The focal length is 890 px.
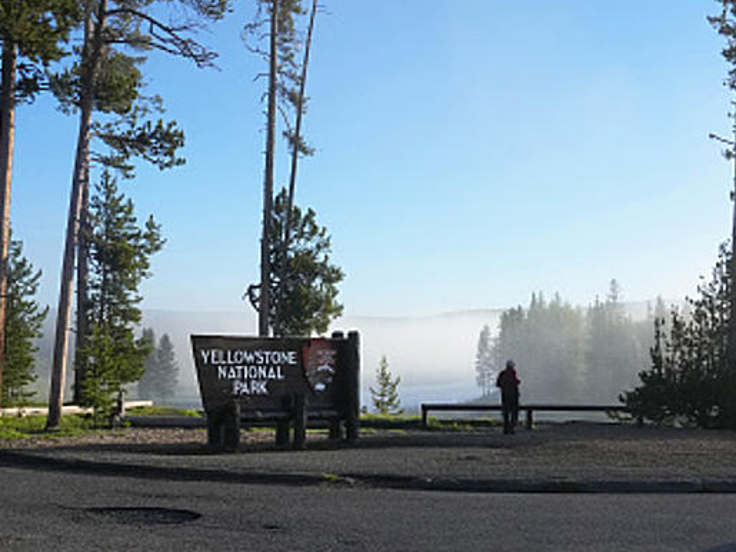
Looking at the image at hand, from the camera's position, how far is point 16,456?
1493 centimetres

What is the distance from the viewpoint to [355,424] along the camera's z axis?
18.4 m

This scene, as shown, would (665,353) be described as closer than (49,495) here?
No

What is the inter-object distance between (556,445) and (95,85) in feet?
45.2

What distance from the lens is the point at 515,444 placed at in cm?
1833

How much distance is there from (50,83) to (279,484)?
45.4 feet

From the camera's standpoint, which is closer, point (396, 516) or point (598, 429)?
point (396, 516)

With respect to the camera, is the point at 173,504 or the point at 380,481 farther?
the point at 380,481

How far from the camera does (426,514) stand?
32.0ft

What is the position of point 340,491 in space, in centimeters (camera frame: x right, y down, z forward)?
(-36, 279, 1152)

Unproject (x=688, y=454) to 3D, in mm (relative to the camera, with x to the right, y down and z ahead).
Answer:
(5835, 3266, 16696)

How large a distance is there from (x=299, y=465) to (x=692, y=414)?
1632cm

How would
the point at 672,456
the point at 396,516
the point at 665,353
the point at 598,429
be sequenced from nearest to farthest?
the point at 396,516, the point at 672,456, the point at 598,429, the point at 665,353

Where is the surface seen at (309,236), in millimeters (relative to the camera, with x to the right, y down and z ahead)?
(-2958, -1943, 44465)

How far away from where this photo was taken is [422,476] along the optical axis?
12282 mm

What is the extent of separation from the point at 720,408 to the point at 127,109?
59.8 feet

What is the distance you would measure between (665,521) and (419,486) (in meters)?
3.58

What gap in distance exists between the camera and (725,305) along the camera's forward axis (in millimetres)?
30009

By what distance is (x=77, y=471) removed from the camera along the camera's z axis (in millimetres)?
13495

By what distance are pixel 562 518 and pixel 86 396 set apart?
24.3 m

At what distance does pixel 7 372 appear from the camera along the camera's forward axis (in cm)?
3581

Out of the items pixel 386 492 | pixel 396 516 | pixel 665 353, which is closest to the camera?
pixel 396 516

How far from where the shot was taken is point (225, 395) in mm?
16739
